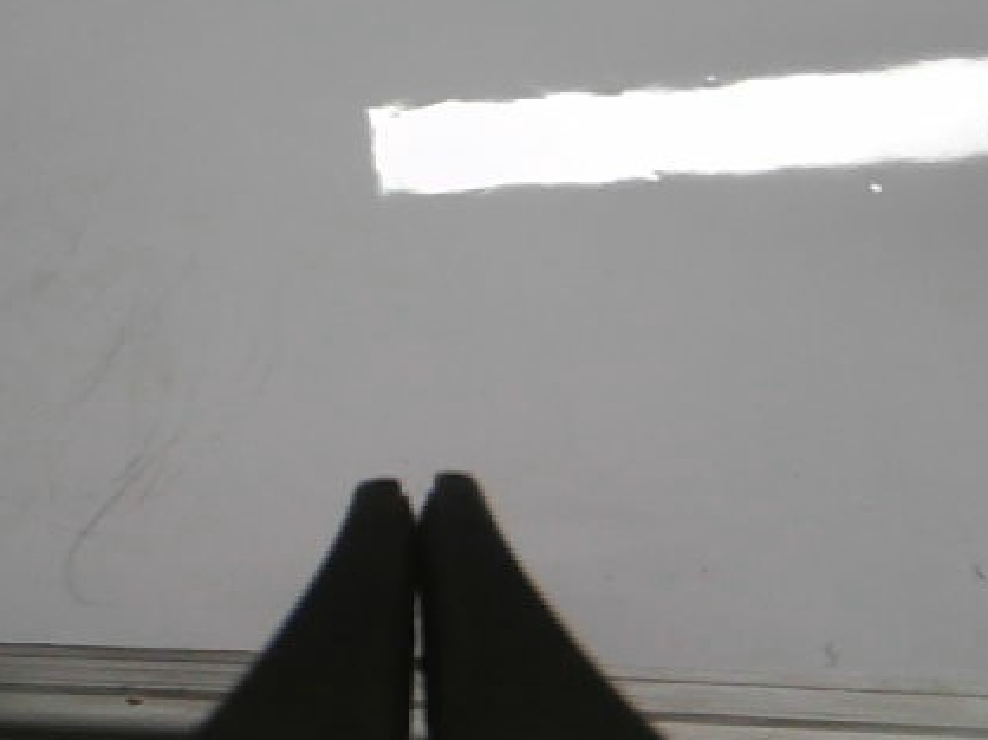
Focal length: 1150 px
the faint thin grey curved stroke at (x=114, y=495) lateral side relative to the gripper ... Left.
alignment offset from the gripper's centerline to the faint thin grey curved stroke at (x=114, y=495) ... Left 7.7 centimeters, down 9.4 centimeters.
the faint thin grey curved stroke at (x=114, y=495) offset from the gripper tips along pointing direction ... 16.0 centimeters.
